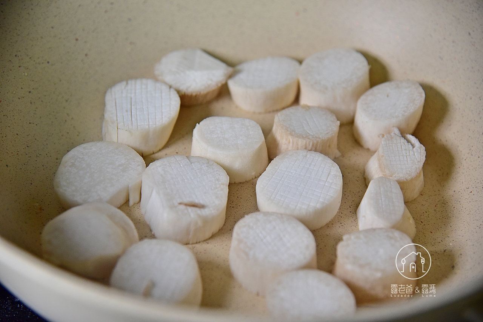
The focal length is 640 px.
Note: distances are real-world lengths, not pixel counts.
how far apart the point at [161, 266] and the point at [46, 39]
147 mm
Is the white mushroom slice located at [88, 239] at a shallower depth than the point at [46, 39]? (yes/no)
Yes
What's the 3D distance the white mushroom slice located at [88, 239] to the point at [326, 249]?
107 mm
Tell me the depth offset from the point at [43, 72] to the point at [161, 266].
-71 mm
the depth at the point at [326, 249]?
296 mm
